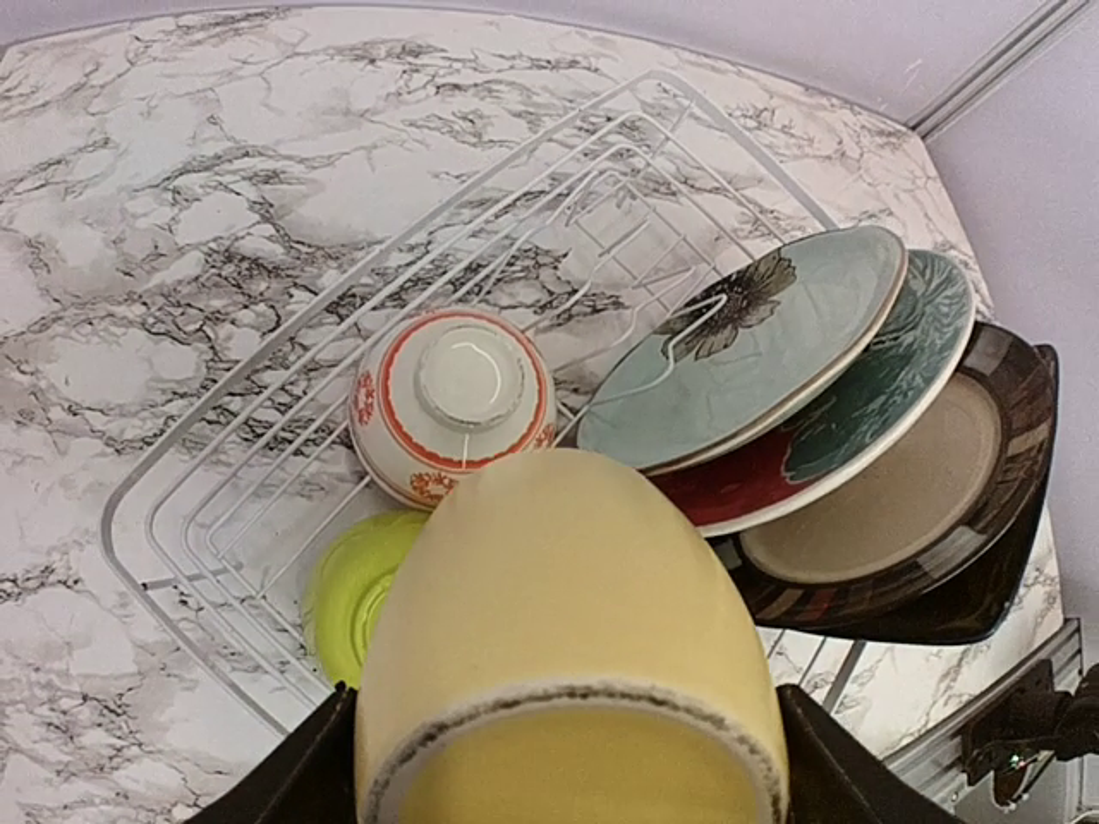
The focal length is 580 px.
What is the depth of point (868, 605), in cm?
20.2
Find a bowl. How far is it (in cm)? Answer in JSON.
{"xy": [452, 395], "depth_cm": 25.2}
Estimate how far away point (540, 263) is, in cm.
38.7
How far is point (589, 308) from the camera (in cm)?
39.0
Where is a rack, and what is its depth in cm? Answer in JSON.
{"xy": [615, 213], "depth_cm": 42.2}
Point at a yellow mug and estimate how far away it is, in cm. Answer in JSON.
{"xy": [567, 670], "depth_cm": 6.5}
